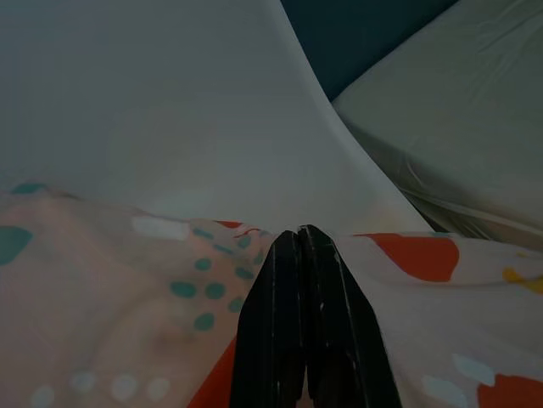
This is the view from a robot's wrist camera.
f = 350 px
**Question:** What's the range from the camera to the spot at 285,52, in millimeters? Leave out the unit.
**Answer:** 330

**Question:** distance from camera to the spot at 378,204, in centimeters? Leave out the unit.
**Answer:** 38.1

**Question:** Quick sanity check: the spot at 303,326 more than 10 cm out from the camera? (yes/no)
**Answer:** no

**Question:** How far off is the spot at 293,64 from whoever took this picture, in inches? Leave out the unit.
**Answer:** 13.4

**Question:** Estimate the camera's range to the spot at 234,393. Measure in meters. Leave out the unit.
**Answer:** 0.062

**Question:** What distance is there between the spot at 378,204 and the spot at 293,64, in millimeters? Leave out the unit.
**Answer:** 173

